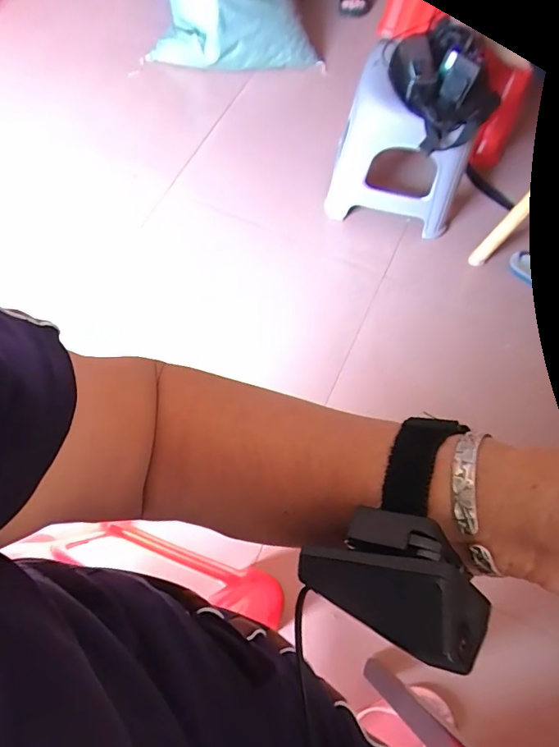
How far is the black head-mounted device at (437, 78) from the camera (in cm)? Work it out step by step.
Opposite edges: (411, 35), (461, 145)
True size ≈ 23.5 cm
Size in pixels = √((461 − 411)² + (145 − 35)²) = 121 px
Focal length ≈ 460 px
Depth = focal length × true size / size in pixels = 460 × 23.5 / 121 = 89.3 cm
